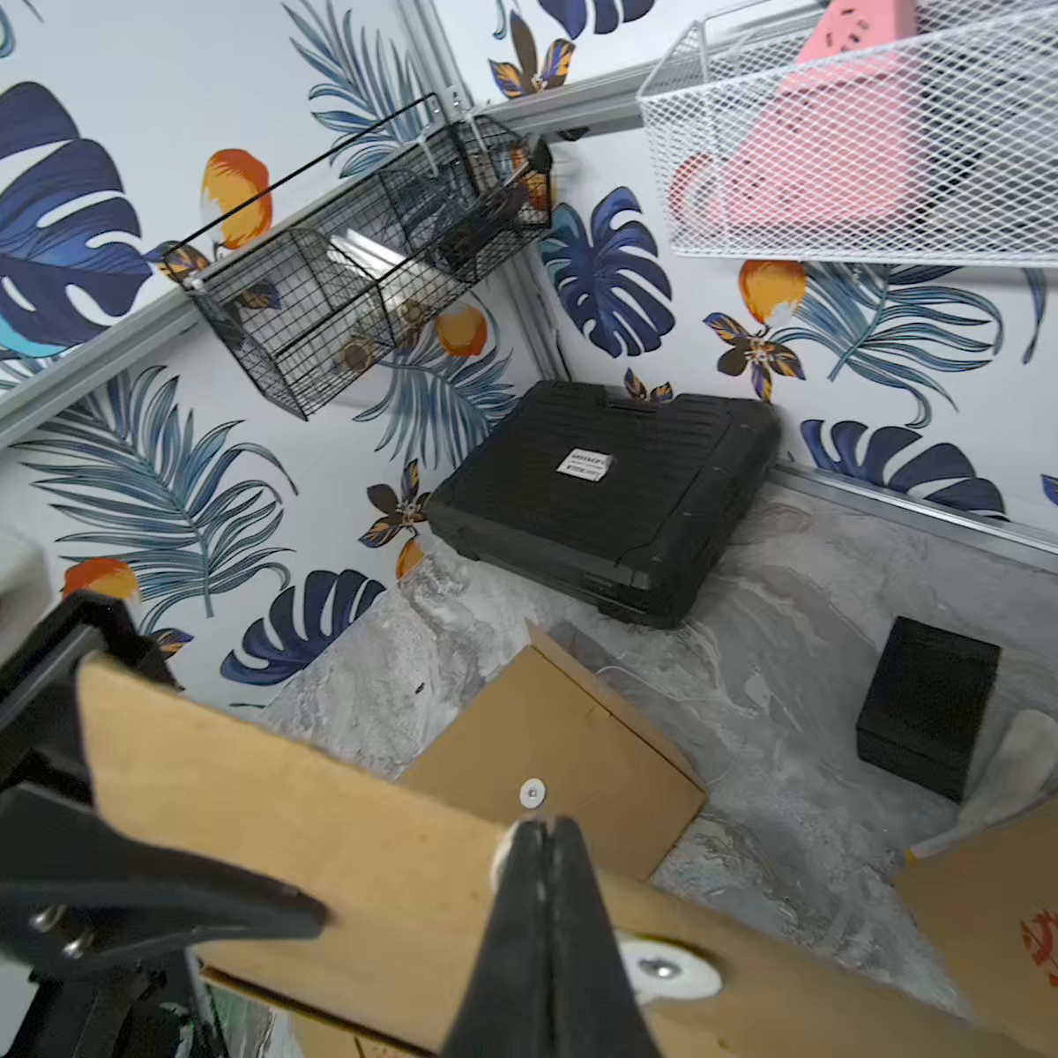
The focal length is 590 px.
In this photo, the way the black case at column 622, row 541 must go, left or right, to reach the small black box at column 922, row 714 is right.
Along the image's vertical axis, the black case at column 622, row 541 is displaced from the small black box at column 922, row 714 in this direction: up.
